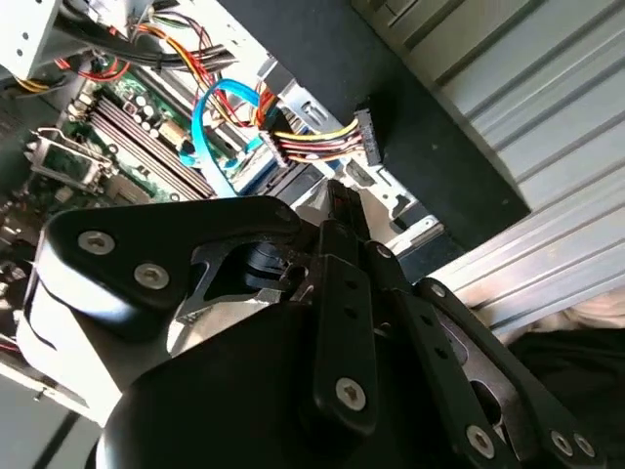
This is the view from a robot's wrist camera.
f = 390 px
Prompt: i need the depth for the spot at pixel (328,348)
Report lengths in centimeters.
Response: ~7.1 centimetres

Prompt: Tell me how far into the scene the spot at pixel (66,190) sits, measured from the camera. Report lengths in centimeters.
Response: ~41.6 centimetres

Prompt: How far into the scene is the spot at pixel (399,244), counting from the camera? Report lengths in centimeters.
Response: ~20.8 centimetres

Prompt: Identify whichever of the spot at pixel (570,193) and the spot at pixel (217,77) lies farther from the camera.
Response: The spot at pixel (570,193)

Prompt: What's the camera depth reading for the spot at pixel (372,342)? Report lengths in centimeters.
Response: ~7.8 centimetres

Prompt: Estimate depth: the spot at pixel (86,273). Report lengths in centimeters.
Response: ~6.8 centimetres

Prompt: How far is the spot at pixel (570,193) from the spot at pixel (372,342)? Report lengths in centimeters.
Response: ~36.1 centimetres

